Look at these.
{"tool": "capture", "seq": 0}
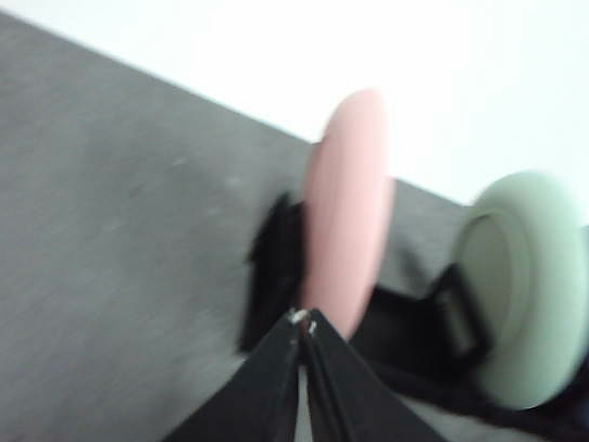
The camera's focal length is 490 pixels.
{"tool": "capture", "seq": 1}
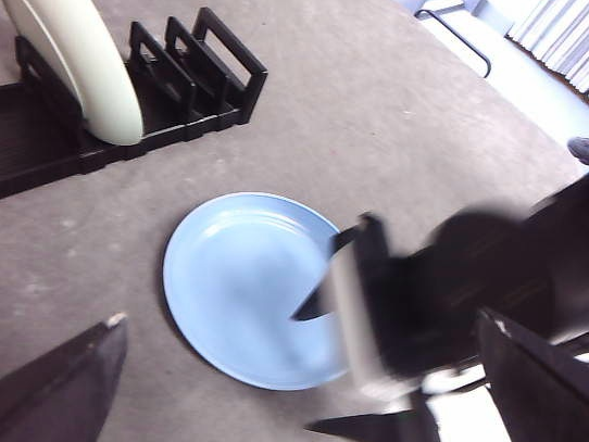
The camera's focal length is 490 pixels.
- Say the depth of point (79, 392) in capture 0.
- 30.3cm.
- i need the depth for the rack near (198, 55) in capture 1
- Approximately 56.3cm.
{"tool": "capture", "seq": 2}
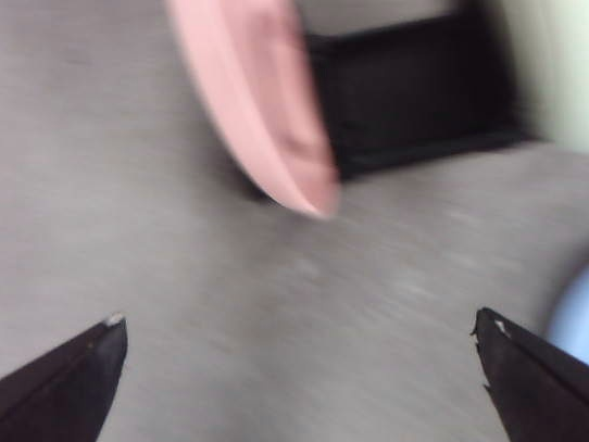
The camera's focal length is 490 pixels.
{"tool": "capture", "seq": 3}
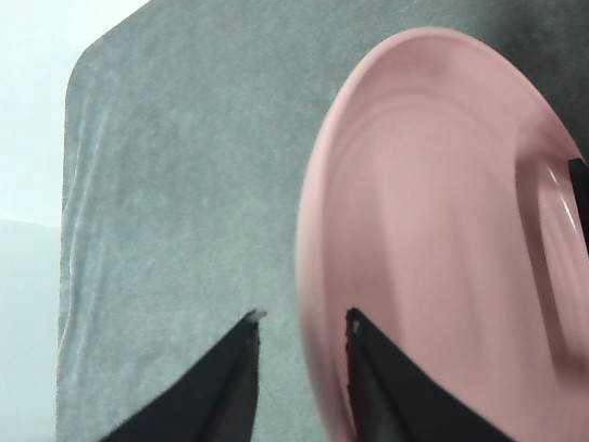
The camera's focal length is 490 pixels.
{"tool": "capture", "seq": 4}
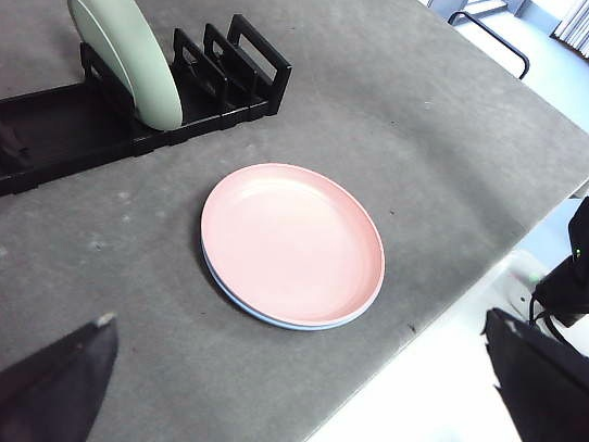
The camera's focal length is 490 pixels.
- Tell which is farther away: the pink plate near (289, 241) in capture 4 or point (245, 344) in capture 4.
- Farther: the pink plate near (289, 241) in capture 4
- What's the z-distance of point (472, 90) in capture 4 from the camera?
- Approximately 88.9cm.
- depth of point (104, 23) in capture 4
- Depth: 43.3cm.
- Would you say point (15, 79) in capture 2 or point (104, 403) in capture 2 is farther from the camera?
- I'd go with point (15, 79) in capture 2.
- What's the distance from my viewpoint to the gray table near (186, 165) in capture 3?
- 47.8cm.
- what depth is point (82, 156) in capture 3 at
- Its depth is about 60.4cm.
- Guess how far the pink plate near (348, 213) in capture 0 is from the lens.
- Estimated at 29.2cm.
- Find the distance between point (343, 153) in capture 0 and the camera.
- Close to 31.0cm.
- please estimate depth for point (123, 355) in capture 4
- I'd estimate 42.6cm.
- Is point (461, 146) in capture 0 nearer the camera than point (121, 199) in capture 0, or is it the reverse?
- That would be point (121, 199) in capture 0.
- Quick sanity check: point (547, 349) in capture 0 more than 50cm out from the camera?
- no
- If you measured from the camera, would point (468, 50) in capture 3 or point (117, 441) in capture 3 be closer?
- Point (117, 441) in capture 3, by the look of it.
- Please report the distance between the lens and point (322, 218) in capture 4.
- Looks like 57.8cm.
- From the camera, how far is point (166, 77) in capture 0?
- I'd estimate 70.5cm.
